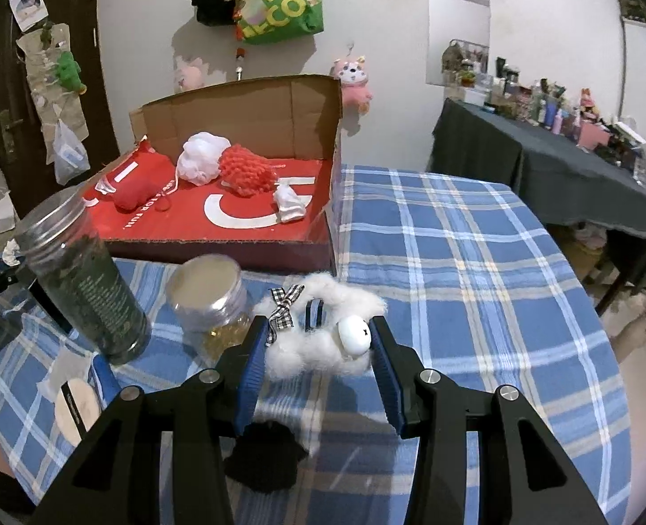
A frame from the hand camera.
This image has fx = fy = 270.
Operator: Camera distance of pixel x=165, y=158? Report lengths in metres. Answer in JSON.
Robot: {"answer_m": 0.418}
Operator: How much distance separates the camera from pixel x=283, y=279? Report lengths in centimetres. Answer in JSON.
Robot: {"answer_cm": 22.4}
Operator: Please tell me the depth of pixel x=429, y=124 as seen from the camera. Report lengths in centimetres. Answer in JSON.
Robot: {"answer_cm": 107.7}
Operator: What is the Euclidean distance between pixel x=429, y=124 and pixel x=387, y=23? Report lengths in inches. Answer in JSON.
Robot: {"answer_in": 19.9}
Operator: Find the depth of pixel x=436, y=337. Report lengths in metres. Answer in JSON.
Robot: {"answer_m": 0.183}
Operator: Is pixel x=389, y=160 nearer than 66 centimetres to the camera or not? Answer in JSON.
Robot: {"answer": false}
